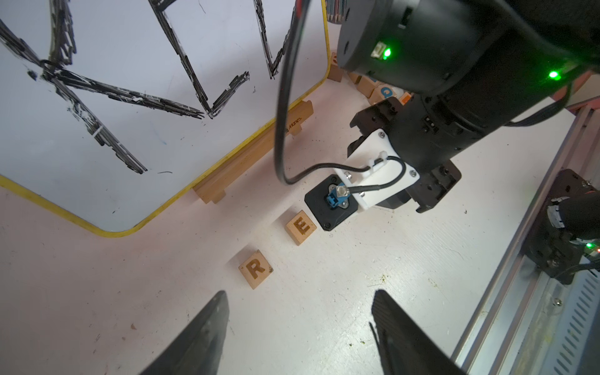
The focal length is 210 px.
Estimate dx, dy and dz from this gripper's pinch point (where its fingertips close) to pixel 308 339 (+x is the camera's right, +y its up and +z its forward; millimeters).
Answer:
(10, -125, 159)

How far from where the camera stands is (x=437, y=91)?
13.2cm

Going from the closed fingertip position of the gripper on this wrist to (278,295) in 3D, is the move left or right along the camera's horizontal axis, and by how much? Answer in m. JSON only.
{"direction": "left", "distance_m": 0.028}

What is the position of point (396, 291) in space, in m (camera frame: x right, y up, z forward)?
(0.130, -0.136, 0.284)

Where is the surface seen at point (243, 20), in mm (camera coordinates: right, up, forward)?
(-58, 155, 213)

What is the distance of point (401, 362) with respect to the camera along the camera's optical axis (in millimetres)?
75

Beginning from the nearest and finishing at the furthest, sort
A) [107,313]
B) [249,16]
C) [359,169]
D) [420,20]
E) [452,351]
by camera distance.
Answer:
[420,20] < [359,169] < [249,16] < [107,313] < [452,351]

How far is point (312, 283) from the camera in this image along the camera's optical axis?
0.275 metres

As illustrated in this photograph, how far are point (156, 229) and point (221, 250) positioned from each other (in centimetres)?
8.8

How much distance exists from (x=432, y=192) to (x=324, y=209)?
10.4 cm

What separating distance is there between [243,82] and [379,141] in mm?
162

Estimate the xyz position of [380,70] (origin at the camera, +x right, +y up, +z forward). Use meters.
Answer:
(0.045, 0.060, 0.119)

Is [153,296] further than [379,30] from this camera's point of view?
Yes

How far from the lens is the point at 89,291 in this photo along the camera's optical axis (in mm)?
244

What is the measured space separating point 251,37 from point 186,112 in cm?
10.3

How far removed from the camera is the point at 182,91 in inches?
7.89

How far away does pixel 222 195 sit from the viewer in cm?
29.6

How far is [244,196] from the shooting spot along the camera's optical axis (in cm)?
30.5

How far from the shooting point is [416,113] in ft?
0.544

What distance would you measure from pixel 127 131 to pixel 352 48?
19.5 cm

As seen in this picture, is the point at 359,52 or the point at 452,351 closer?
the point at 359,52

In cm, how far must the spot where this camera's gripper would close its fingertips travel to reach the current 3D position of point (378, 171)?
12.0

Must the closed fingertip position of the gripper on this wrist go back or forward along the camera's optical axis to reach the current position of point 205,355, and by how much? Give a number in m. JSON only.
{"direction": "back", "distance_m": 0.020}

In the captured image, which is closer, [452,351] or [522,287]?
[452,351]

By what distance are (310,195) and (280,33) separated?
7.55 inches

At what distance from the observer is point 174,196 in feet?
0.780

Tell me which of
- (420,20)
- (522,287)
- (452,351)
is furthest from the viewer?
(522,287)
